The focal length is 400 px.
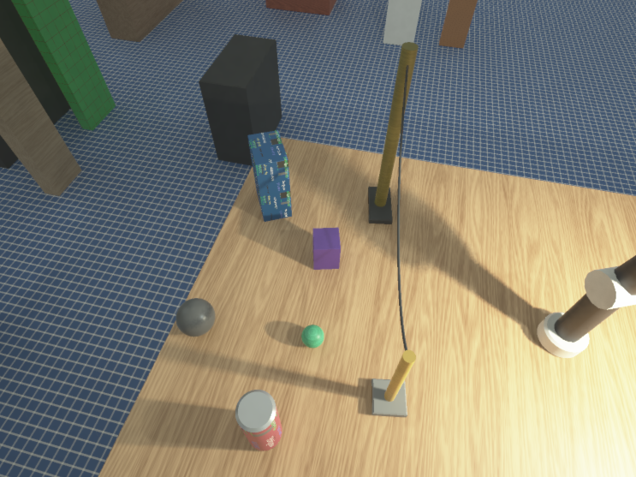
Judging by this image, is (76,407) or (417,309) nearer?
(417,309)

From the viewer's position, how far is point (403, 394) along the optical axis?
0.657m

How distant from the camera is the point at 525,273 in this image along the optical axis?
81.4cm

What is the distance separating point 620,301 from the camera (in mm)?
556

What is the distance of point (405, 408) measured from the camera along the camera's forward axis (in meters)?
0.644

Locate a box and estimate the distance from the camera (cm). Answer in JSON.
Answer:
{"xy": [270, 175], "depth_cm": 78.5}

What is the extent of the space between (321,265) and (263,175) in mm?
210

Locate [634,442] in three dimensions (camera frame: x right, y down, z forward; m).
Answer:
(0.491, 0.316, 0.631)

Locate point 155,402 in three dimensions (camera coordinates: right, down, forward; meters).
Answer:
(-0.264, 0.265, 0.662)

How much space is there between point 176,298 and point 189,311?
949 millimetres

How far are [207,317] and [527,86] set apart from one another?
2.539 m

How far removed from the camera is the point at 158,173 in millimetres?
1982

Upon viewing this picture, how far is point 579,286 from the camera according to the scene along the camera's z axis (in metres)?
0.797

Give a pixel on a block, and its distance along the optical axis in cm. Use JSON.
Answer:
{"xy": [326, 248], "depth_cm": 76.2}

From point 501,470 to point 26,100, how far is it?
1975 millimetres

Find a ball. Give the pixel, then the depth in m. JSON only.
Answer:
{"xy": [312, 336], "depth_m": 0.691}

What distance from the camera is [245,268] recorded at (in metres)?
0.817

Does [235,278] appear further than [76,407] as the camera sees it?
No

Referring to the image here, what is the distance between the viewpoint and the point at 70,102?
2041 mm
